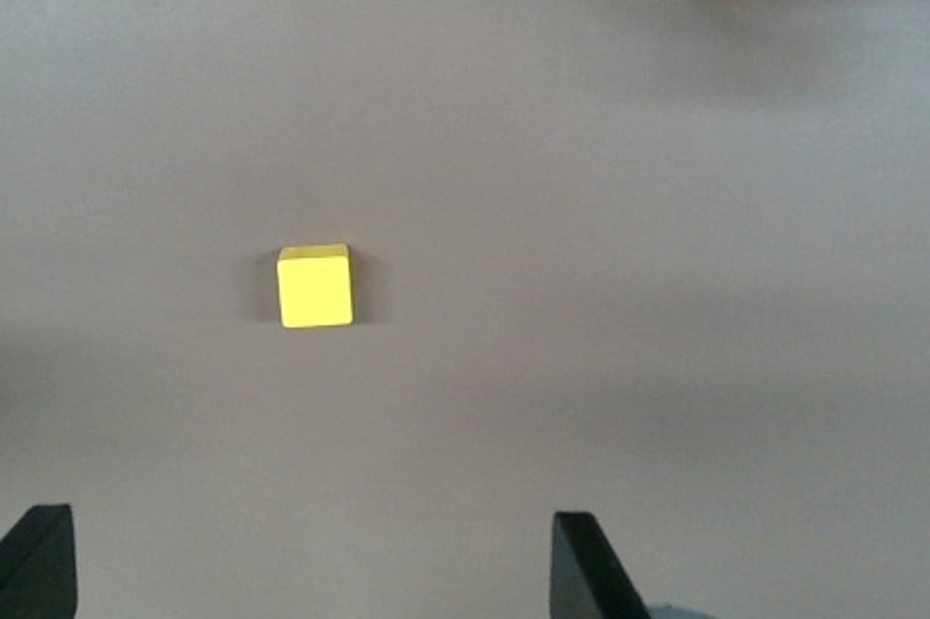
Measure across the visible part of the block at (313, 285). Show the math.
Real size ≈ 5.2 cm
Endpoints: (278, 288), (354, 283)
Size in the image = √((354 − 278)² + (288 − 283)²) = 76 px
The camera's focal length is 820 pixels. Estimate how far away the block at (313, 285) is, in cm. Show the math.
Depth = focal length × real size / size in the image = 820 × 5.2 / 76 = 56.1 cm
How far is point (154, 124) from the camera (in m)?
0.601
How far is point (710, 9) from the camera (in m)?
0.584
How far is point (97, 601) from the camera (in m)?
0.676
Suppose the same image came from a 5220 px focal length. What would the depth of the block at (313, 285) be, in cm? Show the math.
Depth = focal length × real size / size in the image = 5220 × 5.2 / 76 = 357.2 cm
